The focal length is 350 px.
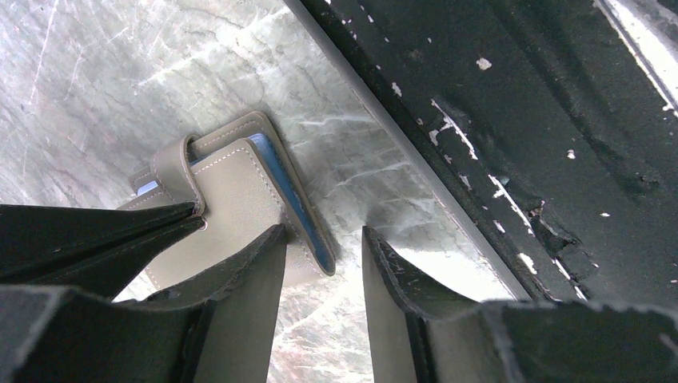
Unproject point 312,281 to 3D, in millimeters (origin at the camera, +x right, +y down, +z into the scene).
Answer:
(-12, 42, 166)

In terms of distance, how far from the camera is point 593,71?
10.2 cm

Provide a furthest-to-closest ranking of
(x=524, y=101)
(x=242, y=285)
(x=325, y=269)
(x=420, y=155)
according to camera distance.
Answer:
(x=325, y=269) > (x=420, y=155) > (x=524, y=101) > (x=242, y=285)

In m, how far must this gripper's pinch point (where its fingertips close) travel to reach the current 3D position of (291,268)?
0.03

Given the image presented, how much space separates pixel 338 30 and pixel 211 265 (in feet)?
0.42

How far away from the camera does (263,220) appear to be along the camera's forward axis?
6.20 inches

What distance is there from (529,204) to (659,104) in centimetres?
4.5

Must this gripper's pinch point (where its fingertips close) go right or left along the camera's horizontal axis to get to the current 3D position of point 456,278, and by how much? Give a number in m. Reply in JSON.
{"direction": "right", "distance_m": 0.056}

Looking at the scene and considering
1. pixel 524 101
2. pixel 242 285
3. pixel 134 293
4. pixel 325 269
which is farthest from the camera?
pixel 134 293

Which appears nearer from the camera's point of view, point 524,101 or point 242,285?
point 242,285

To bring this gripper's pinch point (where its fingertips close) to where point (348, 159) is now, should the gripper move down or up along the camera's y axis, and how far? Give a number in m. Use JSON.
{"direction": "up", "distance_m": 0.031}

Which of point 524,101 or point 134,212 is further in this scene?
point 134,212

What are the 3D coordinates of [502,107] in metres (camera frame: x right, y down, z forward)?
(0.055, -0.029, 0.115)

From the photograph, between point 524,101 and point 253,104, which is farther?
point 253,104

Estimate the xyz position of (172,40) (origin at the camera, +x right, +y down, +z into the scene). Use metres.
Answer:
(-0.075, -0.070, 0.155)

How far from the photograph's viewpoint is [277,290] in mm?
125

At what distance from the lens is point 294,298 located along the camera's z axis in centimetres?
18.5

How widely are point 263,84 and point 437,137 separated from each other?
75 millimetres

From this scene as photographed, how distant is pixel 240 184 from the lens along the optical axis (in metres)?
0.15

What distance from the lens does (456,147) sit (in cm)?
12.5

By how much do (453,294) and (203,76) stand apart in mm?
139

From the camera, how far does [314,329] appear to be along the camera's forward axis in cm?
18.9

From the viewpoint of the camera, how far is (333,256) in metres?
0.16

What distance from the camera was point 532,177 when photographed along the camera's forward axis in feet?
0.39

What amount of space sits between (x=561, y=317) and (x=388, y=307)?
0.04m

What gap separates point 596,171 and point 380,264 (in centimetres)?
7.9

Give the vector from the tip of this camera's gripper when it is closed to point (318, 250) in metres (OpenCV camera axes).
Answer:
(-0.003, 0.009, 0.009)
